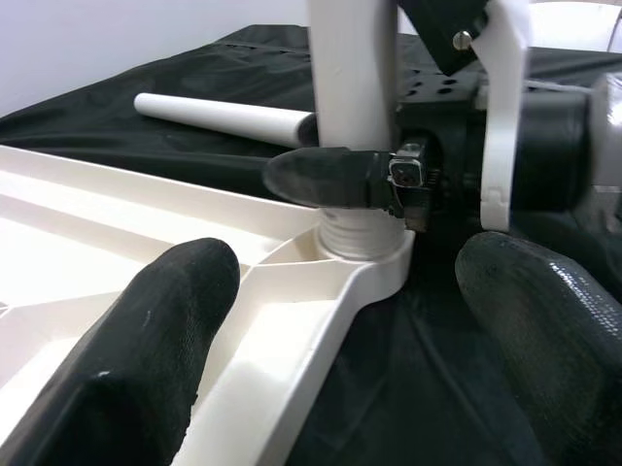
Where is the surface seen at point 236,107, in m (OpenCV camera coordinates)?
(-0.070, -0.113, 0.350)

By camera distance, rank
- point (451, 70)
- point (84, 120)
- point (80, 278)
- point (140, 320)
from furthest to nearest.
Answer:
1. point (84, 120)
2. point (80, 278)
3. point (451, 70)
4. point (140, 320)

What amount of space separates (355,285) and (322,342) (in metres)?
0.036

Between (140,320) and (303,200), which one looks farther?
(303,200)

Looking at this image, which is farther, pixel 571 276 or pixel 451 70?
pixel 451 70

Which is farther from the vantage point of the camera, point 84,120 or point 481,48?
point 84,120

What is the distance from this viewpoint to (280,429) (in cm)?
14.8

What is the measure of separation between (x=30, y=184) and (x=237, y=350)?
27.0 cm

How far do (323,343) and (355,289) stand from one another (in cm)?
3.5

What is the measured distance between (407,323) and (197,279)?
0.149 metres

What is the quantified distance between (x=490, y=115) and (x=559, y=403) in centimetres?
9.2

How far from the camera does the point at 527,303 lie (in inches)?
2.83

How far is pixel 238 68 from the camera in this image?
1.779ft

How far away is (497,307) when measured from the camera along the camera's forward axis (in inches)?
3.25

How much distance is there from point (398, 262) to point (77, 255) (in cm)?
21.2

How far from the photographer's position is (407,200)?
15.0 centimetres

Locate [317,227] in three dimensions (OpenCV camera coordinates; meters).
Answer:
(0.001, -0.003, 0.213)

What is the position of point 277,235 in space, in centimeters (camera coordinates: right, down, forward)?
(-2.3, 0.1, 24.1)

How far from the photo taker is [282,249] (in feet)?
0.698

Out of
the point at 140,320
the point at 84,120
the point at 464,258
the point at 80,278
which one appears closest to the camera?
the point at 140,320

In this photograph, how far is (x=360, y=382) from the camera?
0.180 meters

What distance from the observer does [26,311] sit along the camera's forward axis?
18.9 cm

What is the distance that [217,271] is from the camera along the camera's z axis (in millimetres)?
87
